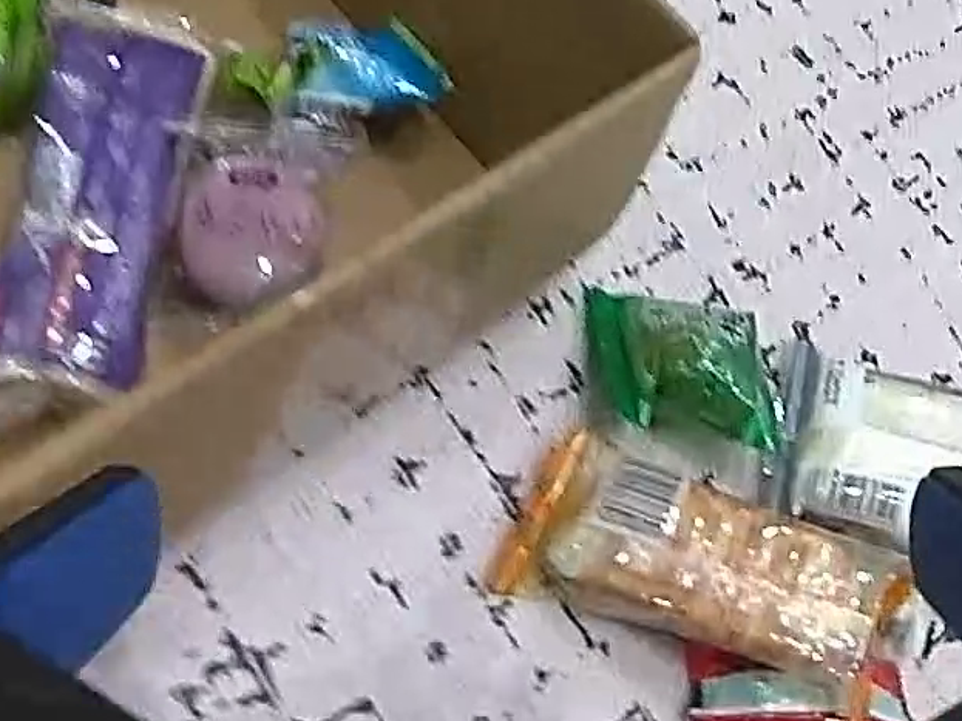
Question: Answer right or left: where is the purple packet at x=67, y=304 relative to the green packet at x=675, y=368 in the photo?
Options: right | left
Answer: left

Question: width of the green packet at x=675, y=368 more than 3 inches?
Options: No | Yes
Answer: No

